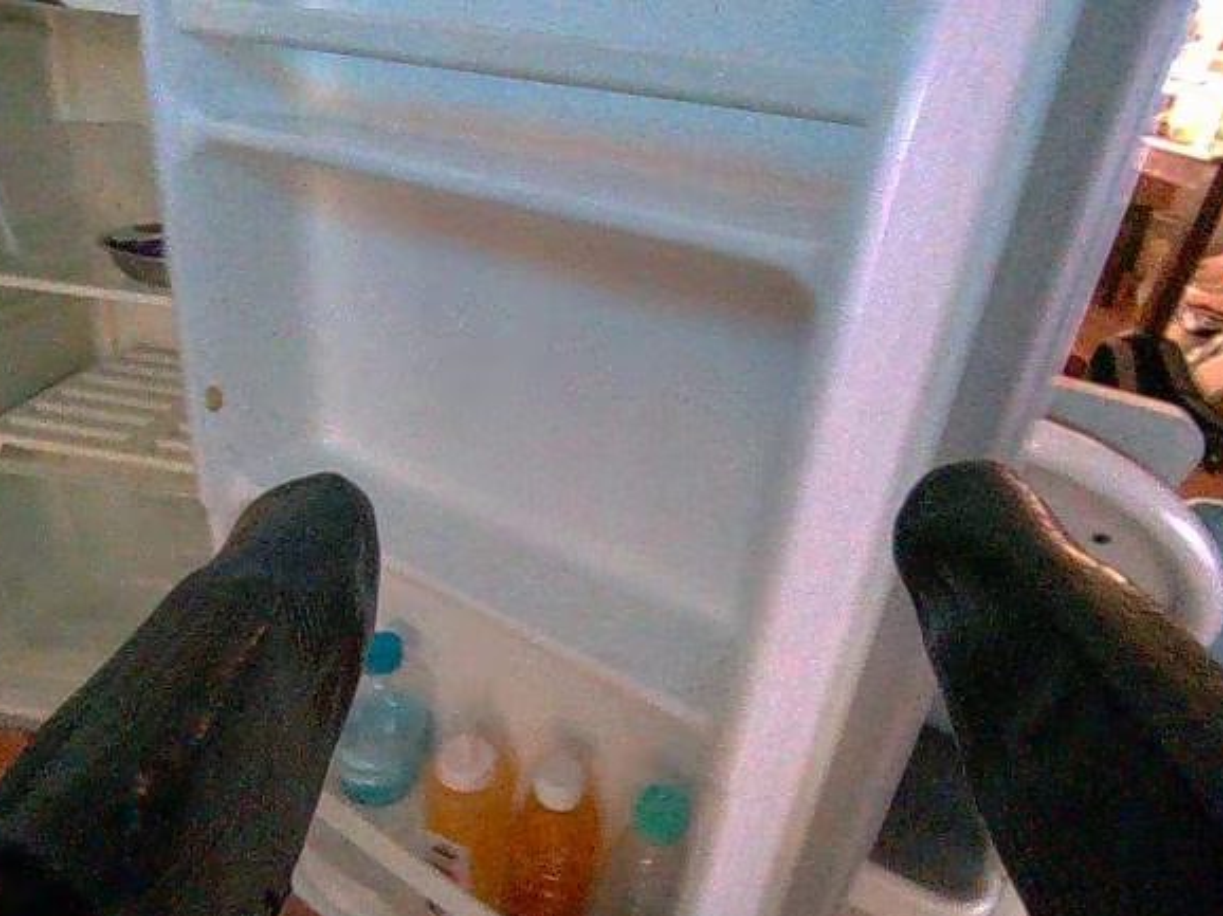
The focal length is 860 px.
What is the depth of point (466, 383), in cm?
43.2
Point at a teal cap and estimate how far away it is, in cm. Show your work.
Position in the image: (665, 804)
Endpoints: (662, 785), (662, 845)
Size in the image = 845 - 785 = 60 px
Real size ≈ 3.1 cm
Distance = focal length × real size / size in the image = 860 × 3.1 / 60 = 44.4 cm
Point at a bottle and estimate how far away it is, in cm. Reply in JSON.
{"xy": [557, 830], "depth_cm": 49.8}
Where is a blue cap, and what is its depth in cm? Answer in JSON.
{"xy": [392, 646], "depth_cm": 54.6}
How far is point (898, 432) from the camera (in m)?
0.270
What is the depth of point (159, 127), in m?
0.384
